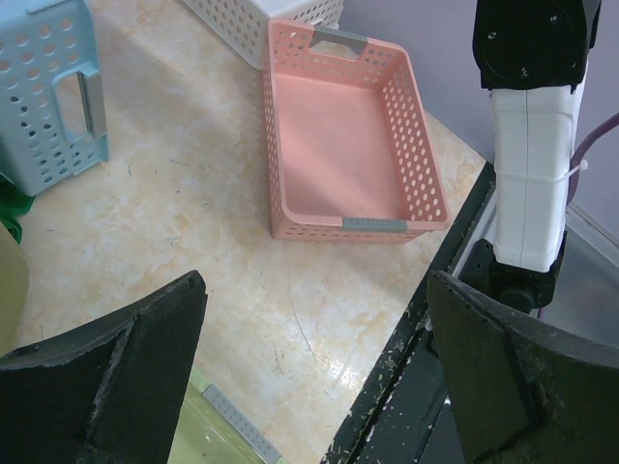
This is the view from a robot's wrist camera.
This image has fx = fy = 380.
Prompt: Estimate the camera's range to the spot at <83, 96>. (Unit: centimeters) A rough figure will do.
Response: That's 33 centimeters.

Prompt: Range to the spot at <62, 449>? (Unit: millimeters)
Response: The depth is 70 millimeters.

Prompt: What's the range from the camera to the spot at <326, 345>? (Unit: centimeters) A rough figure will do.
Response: About 43 centimeters.

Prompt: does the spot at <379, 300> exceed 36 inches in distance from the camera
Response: no

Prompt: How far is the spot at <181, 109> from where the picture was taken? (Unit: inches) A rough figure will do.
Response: Somewhere near 19 inches.

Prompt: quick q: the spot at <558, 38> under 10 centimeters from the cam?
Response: no

